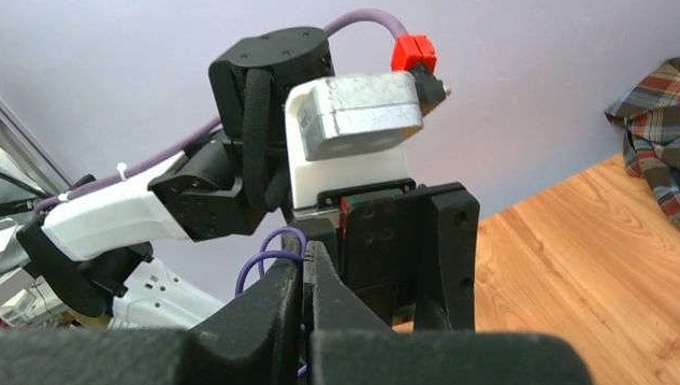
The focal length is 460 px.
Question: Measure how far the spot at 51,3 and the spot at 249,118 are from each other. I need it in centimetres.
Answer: 49 centimetres

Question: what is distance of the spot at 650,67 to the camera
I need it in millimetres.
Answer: 735 millimetres

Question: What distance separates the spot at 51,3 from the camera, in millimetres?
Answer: 573 millimetres

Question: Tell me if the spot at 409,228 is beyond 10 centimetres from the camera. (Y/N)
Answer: Y

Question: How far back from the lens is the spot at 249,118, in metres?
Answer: 0.25 metres

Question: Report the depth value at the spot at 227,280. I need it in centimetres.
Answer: 82 centimetres

